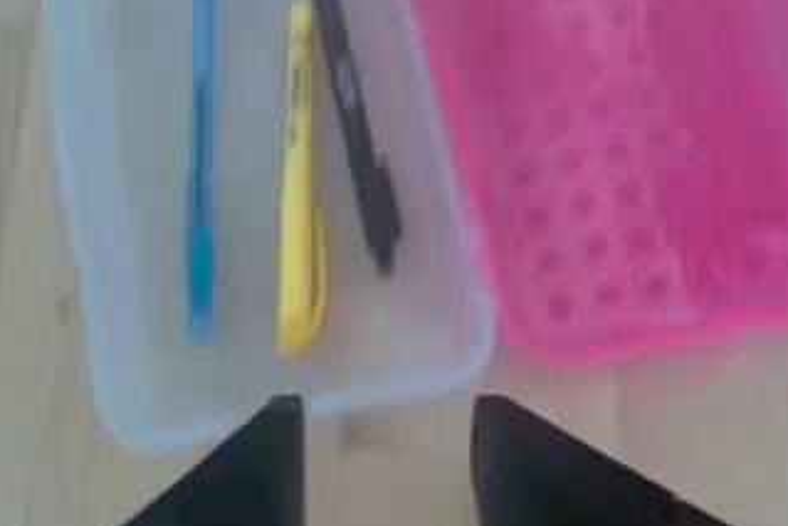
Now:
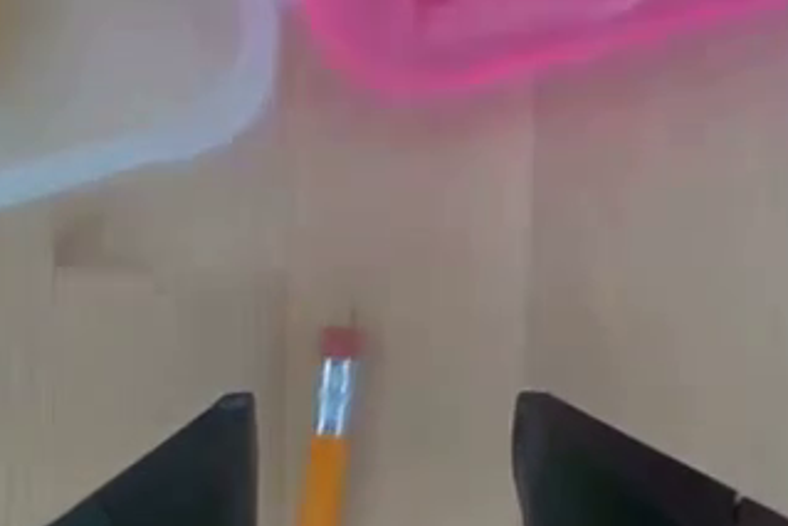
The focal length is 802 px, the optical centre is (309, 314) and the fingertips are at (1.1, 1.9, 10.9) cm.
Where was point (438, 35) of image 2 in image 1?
[567, 331]
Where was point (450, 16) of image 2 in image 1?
[572, 320]
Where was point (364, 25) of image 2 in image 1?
[529, 326]
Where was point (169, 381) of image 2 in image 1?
out of view
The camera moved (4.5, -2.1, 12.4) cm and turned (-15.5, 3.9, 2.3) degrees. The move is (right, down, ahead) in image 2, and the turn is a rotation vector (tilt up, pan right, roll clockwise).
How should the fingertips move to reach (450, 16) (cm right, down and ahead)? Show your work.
Match in image 1: (572, 320)
Lens distortion: small
With the camera's turn undone = (572, 320) rotated by (15.5, -3.9, -2.3) degrees = (517, 90)
Disparity in y = 90 − 16 = 74 px
Pixels from centre = 90 − 314 = -224 px
Depth = (focal length × move down − pixels from centre × move ahead) / disparity = (802 × (-2.1) − (-224) × 12.4) / 74 = (-1684.2 − (-2777.6)) / 74 = 1093.4 / 74 = 14.8 cm
Right of the camera = (x − centre x) × depth / focal length = (450 − 309) × 14.8 / 802 = 2.6 cm
Down from the camera = (y − centre y) × depth / focal length = (16 − 314) × 14.8 / 802 = -5.5 cm
From the fingertips = (right, down, depth) − fingertips = (2.6, -5.5, 14.8) − (1.1, 1.9, 10.9) = (1.5, -7.4, 3.9) cm
Would the fingertips close on that exact spot? no
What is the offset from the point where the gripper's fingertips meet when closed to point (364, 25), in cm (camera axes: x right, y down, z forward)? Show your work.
Match in image 1: (529, 326)
Lens distortion: small
With the camera's turn undone = (529, 326) rotated by (15.5, -3.9, -2.3) degrees = (473, 98)
Disparity in x = 473 − 364 = 109 px
Pixels from centre = 473 − 309 = 164 px
Depth = (focal length × move right − pixels from centre × move ahead) / disparity = (802 × 4.5 − 164 × 12.4) / 109 = (3609 − 2033.6) / 109 = 1575.4 / 109 = 14.5 cm
Right of the camera = (x − centre x) × depth / focal length = (364 − 309) × 14.5 / 802 = 1.0 cm
Down from the camera = (y − centre y) × depth / focal length = (25 − 314) × 14.5 / 802 = -5.2 cm
From the fingertips = (right, down, depth) − fingertips = (1.0, -5.2, 14.5) − (1.1, 1.9, 10.9) = (-0.1, -7.1, 3.6) cm
Would the fingertips close on that exact spot? no
